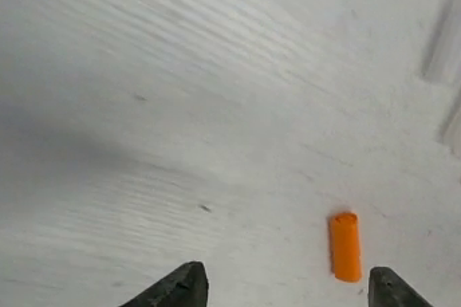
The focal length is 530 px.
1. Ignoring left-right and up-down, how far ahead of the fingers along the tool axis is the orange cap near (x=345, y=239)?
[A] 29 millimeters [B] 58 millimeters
B
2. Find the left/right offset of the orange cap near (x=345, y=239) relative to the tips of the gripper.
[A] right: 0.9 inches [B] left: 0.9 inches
A
